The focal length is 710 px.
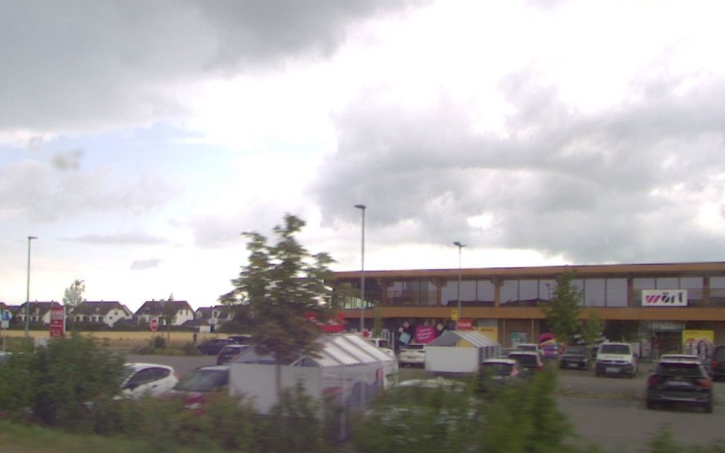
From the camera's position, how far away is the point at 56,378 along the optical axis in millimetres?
12462

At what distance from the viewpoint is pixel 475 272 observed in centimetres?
7197

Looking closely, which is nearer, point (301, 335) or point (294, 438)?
point (294, 438)

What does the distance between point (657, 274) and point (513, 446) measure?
62.9 meters

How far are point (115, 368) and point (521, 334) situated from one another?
183ft

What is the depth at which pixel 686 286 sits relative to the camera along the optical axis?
223 feet

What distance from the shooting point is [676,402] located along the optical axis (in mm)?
25052

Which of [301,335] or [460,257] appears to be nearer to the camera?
[301,335]

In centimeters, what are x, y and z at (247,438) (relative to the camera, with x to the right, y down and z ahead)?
(-190, 337, 1145)

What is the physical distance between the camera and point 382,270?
7549 centimetres

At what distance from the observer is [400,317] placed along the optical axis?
6774 cm

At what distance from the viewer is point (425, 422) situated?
1044 centimetres

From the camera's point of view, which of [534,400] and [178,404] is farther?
[178,404]

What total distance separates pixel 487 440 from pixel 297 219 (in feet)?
19.1

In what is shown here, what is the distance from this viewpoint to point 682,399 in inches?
975

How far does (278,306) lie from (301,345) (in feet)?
2.83

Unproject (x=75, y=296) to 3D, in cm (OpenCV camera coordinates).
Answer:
(-2675, 606, 6312)

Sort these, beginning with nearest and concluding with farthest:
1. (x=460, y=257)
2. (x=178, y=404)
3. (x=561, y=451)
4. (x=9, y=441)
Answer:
(x=9, y=441) < (x=561, y=451) < (x=178, y=404) < (x=460, y=257)

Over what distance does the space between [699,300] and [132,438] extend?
2542 inches

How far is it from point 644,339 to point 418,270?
843 inches

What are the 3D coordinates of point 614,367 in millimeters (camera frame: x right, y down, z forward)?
(13685, 7619, 41859)

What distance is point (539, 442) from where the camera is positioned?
36.4ft

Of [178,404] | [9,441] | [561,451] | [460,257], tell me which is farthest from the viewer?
[460,257]
